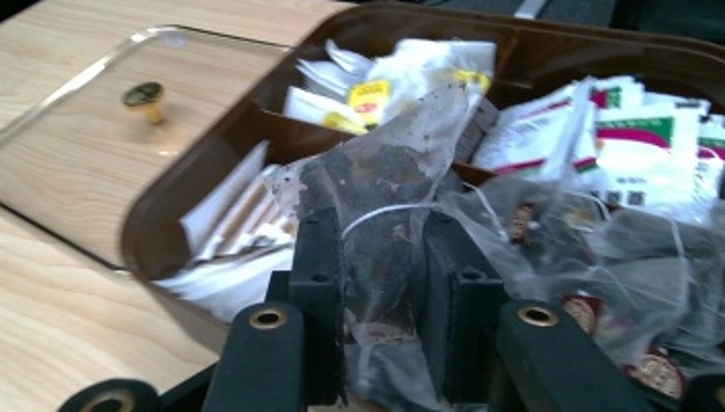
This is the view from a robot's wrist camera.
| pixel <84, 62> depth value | 442 mm |
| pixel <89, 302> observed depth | 253 mm |
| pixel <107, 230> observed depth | 289 mm |
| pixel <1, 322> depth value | 249 mm |
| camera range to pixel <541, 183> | 211 mm |
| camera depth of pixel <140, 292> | 254 mm |
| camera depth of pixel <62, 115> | 384 mm |
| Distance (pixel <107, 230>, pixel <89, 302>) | 55 mm |
